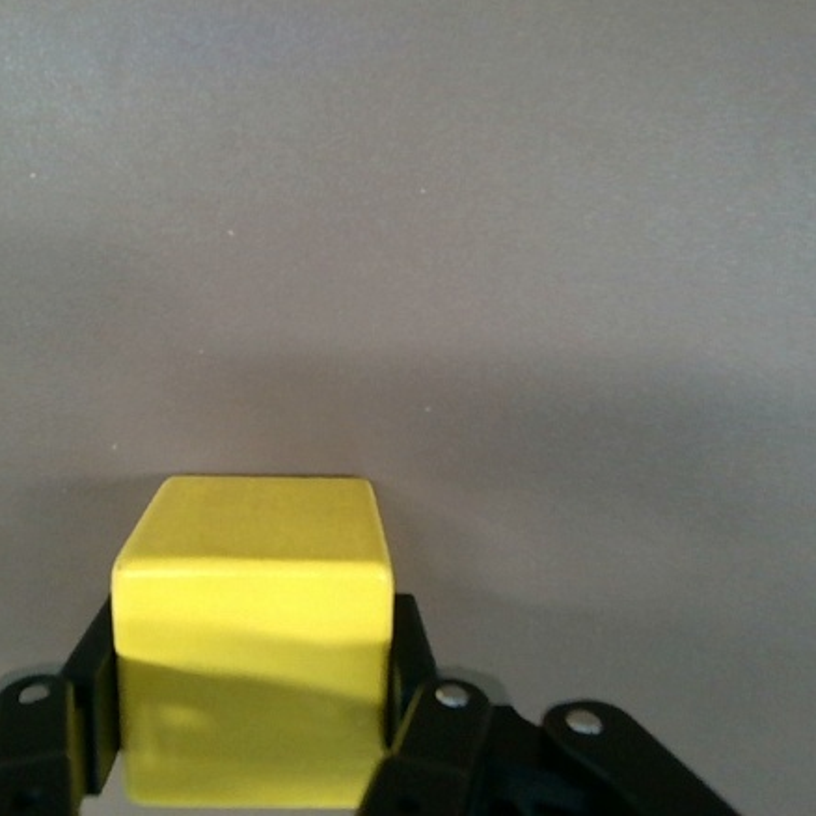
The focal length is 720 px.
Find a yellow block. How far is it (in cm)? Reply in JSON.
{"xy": [248, 582], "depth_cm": 12.5}
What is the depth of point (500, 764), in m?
0.10
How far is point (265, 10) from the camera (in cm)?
15.0
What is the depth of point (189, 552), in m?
0.13
